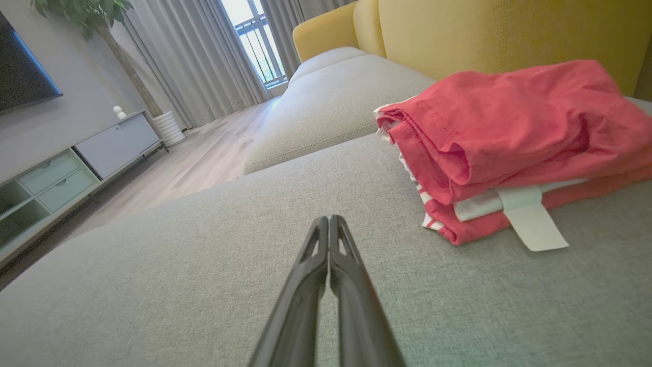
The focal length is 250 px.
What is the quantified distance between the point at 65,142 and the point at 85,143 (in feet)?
1.151

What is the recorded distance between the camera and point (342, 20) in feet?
7.498

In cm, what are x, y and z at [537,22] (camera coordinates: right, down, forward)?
(35.9, -31.0, 40.6)

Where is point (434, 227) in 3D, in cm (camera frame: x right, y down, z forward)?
(8.1, 1.8, 18.7)

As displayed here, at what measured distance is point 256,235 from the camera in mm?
256

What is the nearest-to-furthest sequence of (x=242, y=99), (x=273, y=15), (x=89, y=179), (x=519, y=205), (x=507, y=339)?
(x=507, y=339) < (x=519, y=205) < (x=89, y=179) < (x=273, y=15) < (x=242, y=99)

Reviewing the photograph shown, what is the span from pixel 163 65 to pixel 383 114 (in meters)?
4.140

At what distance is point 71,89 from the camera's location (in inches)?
86.62

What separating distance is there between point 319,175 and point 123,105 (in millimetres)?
3472

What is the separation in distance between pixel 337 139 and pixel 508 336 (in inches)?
19.40

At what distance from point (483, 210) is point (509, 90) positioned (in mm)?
96

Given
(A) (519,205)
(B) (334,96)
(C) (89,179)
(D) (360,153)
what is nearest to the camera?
(A) (519,205)

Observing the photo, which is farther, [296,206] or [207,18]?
[207,18]

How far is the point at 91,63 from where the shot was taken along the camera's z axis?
8.068ft

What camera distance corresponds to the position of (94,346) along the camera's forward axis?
20.9 centimetres

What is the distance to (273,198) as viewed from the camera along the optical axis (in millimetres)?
310

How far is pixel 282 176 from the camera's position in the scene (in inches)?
14.25

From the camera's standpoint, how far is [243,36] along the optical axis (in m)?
3.278

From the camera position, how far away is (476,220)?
176mm

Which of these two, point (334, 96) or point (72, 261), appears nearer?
point (72, 261)

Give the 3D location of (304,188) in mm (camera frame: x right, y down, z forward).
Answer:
(-27, -18, 304)

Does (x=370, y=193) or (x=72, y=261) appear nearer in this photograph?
(x=370, y=193)

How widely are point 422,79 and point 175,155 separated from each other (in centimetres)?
262.8
